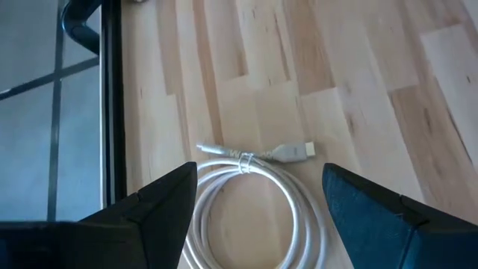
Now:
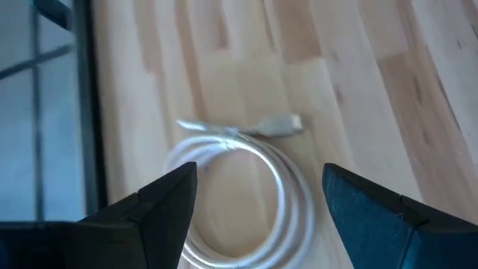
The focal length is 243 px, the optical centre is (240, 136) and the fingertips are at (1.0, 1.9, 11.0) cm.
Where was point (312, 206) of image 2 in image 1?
[324, 229]
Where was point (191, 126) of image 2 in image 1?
[208, 150]
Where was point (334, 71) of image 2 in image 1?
[346, 101]
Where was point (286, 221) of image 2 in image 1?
[299, 245]
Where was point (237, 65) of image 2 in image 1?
[255, 92]
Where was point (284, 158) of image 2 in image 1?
[298, 183]
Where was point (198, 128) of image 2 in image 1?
[214, 151]
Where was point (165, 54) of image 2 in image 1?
[186, 78]
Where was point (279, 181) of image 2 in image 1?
[292, 205]
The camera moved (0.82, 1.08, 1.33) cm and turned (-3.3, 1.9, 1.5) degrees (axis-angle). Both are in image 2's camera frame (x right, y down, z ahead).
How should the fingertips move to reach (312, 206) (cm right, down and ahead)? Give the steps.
Match in image 1: (324, 229)
Lens distortion: small
Without the rotation = (324, 229) rotated by (3.3, -1.9, -1.5) degrees = (316, 210)
Disparity in x = 316 - 312 = 4 px, too small to triangulate
Depth ≈ 22.3 cm
Right of the camera = (x - centre x) × depth / focal length = (312 - 240) × 22.3 / 243 = 6.6 cm
Down from the camera = (y - centre y) × depth / focal length = (206 - 136) × 22.3 / 243 = 6.4 cm
Offset = (right, down, depth) - fingertips = (6.6, 6.4, 22.3) - (1.0, 1.9, 11.0) = (5.6, 4.5, 11.3) cm
Between the fingers? no
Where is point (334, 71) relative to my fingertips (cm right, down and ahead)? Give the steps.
Match in image 1: (346, 101)
Lens distortion: small
Without the rotation = (346, 101) rotated by (3.3, -1.9, -1.5) degrees = (336, 85)
Disparity in y = 85 - 71 = 14 px
Pixels from centre = 85 - 136 = -51 px
Depth = (focal length × move down - pixels from centre × move ahead) / disparity = (243 × 1.08 - (-51) × 1.33) / 14 = (262.44 - (-67.83)) / 14 = 330.27 / 14 = 23.6 cm
Right of the camera = (x - centre x) × depth / focal length = (334 - 240) × 23.6 / 243 = 9.1 cm
Down from the camera = (y - centre y) × depth / focal length = (71 - 136) × 23.6 / 243 = -6.3 cm
Offset = (right, down, depth) - fingertips = (9.1, -6.3, 23.6) - (1.0, 1.9, 11.0) = (8.1, -8.2, 12.6) cm
Between the fingers? no
